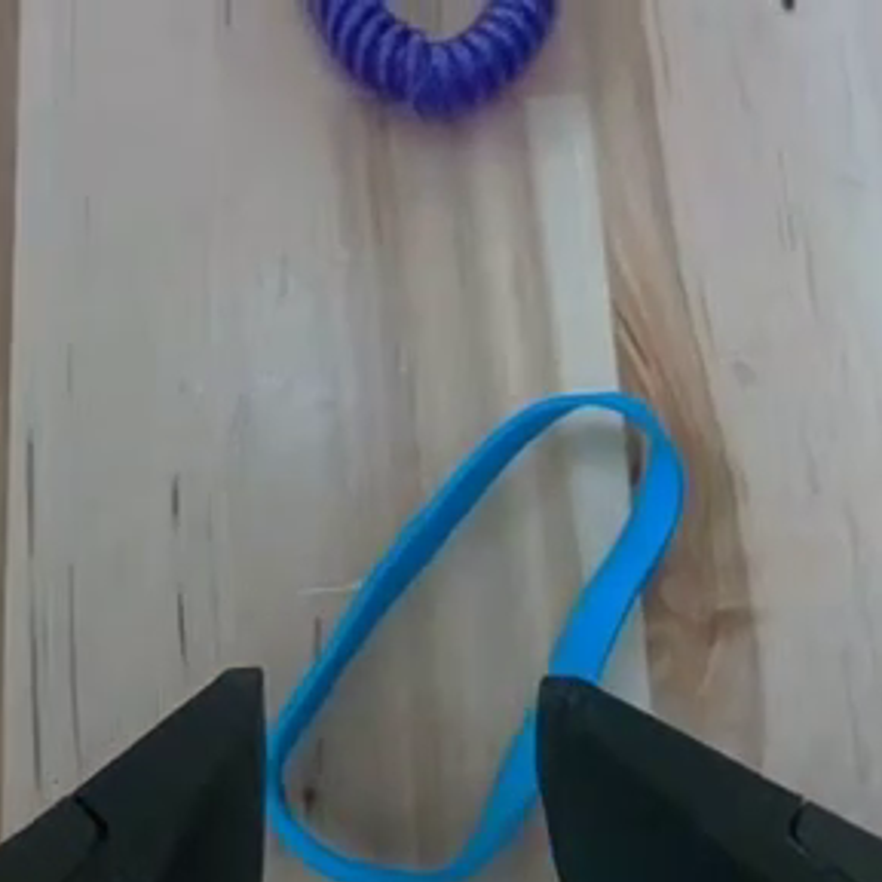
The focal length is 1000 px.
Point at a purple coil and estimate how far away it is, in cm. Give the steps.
Location: (442, 78)
Edges: (335, 58), (534, 58)
Apparent size = 534 - 335 = 199 px
Real size ≈ 3.0 cm
Depth = focal length · real size / apparent size = 1000 · 3.0 / 199 = 15.1 cm
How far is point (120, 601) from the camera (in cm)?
13.7
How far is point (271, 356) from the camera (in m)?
0.144
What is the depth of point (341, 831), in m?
0.132
